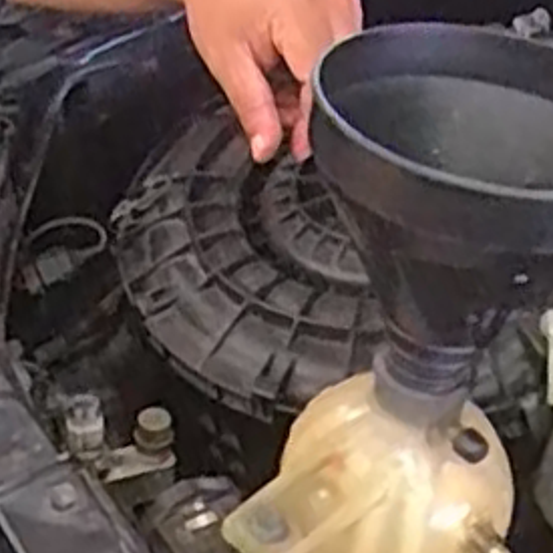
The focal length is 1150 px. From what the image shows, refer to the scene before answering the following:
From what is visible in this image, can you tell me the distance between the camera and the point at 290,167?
74.0 centimetres

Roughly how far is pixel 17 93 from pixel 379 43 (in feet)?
1.10

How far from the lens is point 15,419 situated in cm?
49.6

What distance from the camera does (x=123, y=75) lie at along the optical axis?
2.600 ft

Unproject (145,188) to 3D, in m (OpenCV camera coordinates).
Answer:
(-0.087, -0.059, 0.764)

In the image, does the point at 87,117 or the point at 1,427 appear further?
the point at 87,117

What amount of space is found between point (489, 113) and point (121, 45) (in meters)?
0.35

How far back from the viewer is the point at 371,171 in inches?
15.55

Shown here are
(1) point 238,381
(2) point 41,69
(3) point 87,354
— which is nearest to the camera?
(1) point 238,381

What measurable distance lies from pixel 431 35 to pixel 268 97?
128 mm

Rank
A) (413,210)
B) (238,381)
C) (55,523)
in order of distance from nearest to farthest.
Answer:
(413,210) → (55,523) → (238,381)

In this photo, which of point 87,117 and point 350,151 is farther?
point 87,117

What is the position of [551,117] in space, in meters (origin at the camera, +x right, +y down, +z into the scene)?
(0.113, -0.066, 0.479)

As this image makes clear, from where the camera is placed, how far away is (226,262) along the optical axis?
2.260 feet

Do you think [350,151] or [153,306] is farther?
[153,306]

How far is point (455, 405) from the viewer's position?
0.49 meters

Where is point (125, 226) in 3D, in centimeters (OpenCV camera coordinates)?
(-9.7, -3.2, 74.0)

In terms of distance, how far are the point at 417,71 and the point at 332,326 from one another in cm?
20.5

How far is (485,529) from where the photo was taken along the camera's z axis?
496 millimetres

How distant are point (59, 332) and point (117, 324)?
0.196 ft

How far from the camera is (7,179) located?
2.180ft

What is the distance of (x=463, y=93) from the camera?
0.49m

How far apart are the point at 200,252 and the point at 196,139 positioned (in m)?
0.12
